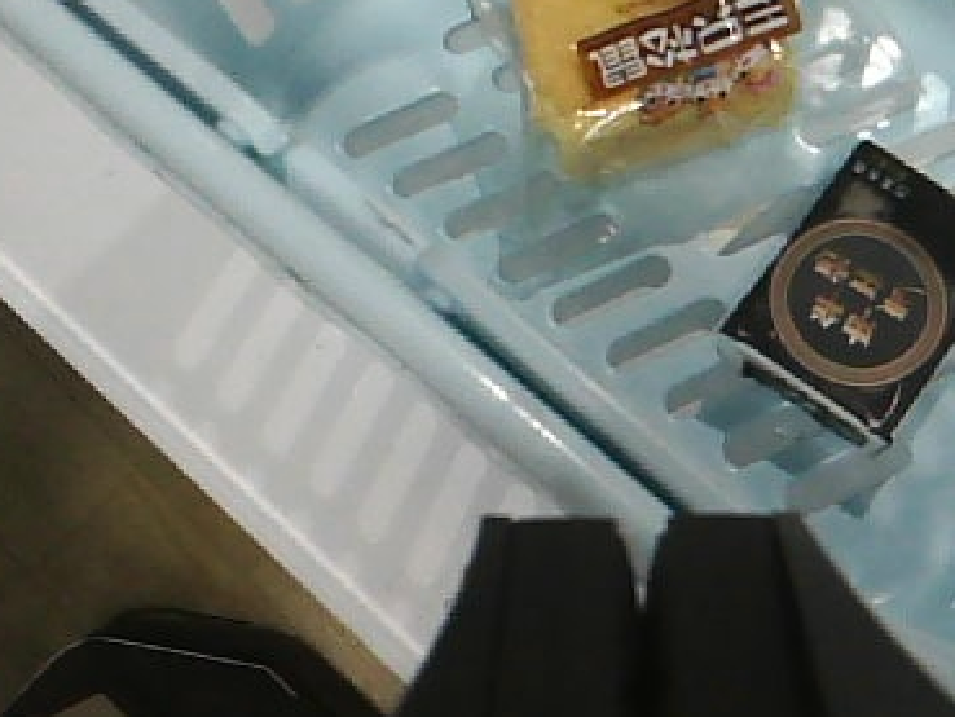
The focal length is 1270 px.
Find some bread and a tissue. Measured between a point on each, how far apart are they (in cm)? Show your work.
Bread: at (653, 58), depth ≈ 35.7 cm
Tissue: at (873, 288), depth ≈ 35.3 cm
Offset in the image plane ≈ 8.9 cm
Depth offset = 35.7 - 35.3 = 0.4 cm
Total distance = √(offset in the image plane² + depth offset²) = √(8.9² + 0.4²) = 8.9 cm
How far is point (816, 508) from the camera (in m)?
0.36
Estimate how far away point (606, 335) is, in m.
0.38
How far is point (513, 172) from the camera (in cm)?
40.0
